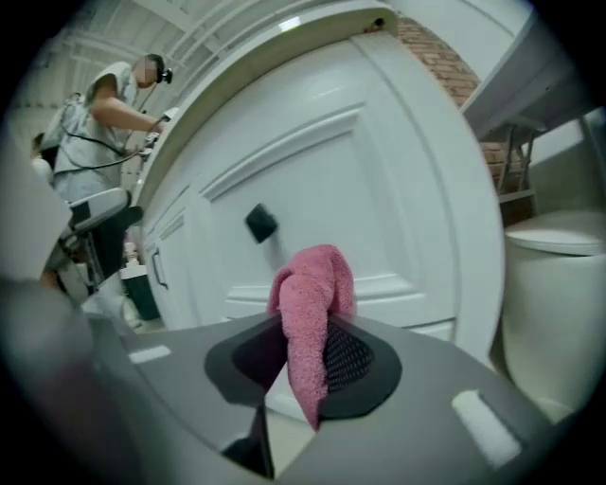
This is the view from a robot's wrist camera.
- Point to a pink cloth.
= column 310, row 308
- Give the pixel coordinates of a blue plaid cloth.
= Not visible.
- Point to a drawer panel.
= column 360, row 188
